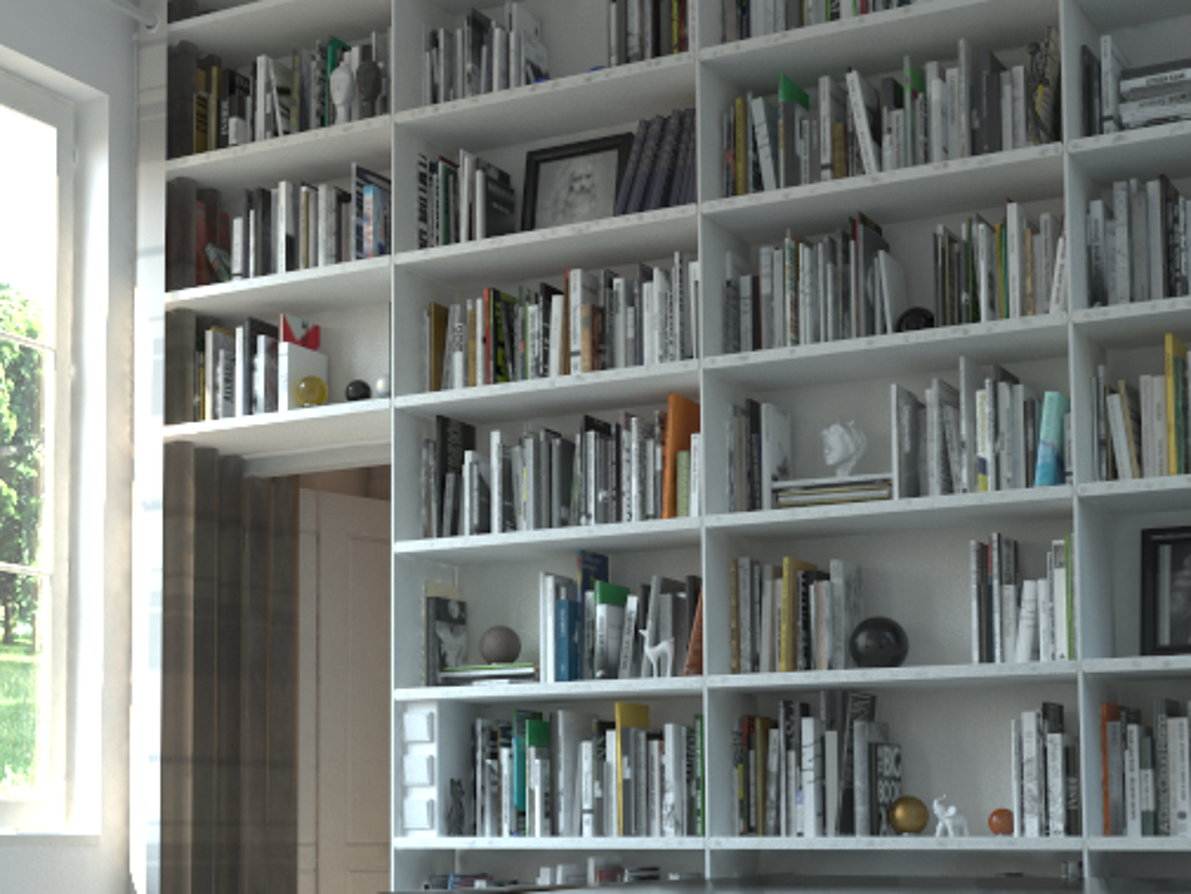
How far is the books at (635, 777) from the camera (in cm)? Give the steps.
Edges: (631, 702), (634, 836)
Physical span ≈ 32.4 cm
Span in pixels = sqrt((634 - 631)^2 + (836 - 702)^2) = 134 px
Focal length ≈ 2090 px
Depth = focal length * physical span / span in pixels = 2090 * 32.4 / 134 = 505.3 cm
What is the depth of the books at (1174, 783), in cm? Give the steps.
Edges: (1174, 717), (1176, 835)
Physical span ≈ 25.0 cm
Span in pixels = sqrt((1176 - 1174)^2 + (835 - 717)^2) = 118 px
Depth = focal length * physical span / span in pixels = 2090 * 25.0 / 118 = 442.8 cm
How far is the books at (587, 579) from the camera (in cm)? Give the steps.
Edges: (592, 551), (592, 679)
Physical span ≈ 31.6 cm
Span in pixels = 679 - 551 = 128 px
Depth = focal length * physical span / span in pixels = 2090 * 31.6 / 128 = 516.0 cm
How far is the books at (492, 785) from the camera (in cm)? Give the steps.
Edges: (494, 720), (495, 837)
Physical span ≈ 29.5 cm
Span in pixels = sqrt((495 - 494)^2 + (837 - 720)^2) = 117 px
Depth = focal length * physical span / span in pixels = 2090 * 29.5 / 117 = 527.0 cm
